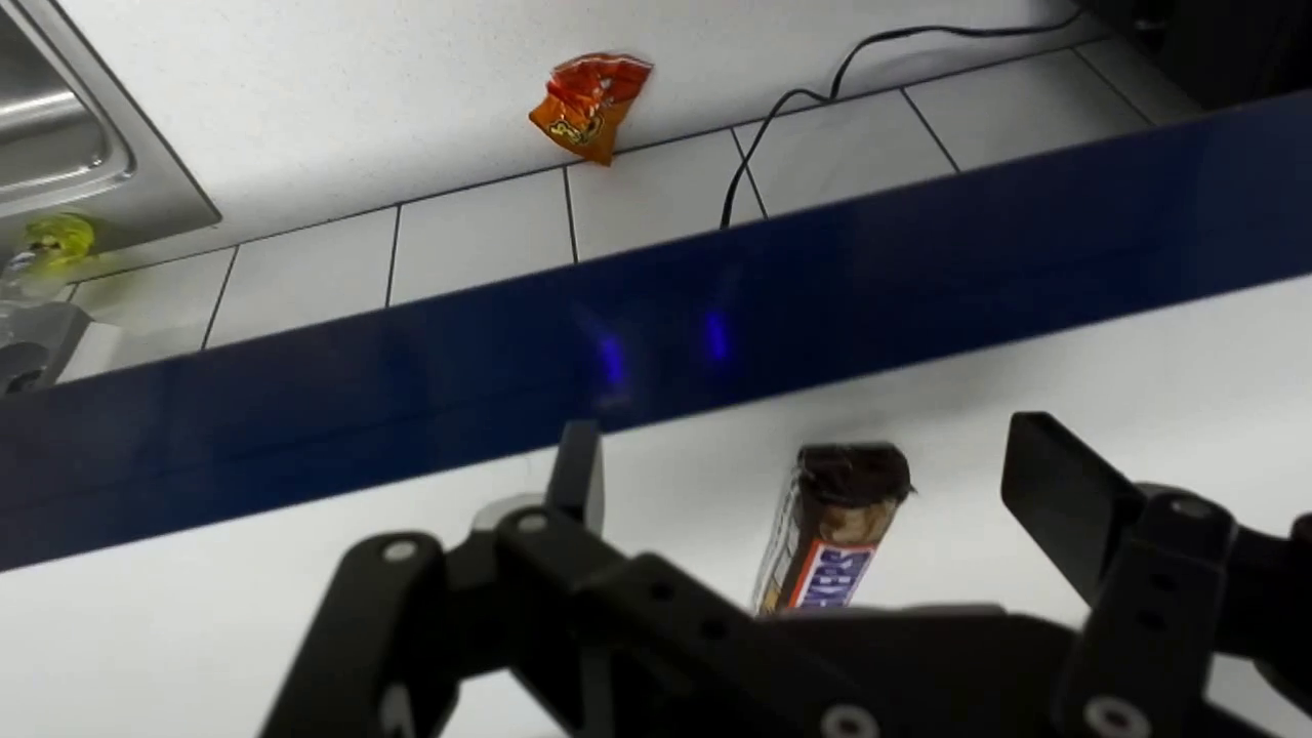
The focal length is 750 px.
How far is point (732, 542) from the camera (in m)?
0.253
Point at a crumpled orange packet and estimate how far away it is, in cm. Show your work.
Position in the image: (593, 107)
Opposite edges: (565, 150), (608, 52)
Size in the image = sqrt((608 - 565)^2 + (150 - 52)^2) = 107 px
Actual size: about 11.2 cm
Depth = focal length * actual size / size in the image = 750 * 11.2 / 107 = 78.5 cm
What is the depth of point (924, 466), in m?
0.237
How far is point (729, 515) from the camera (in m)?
0.241
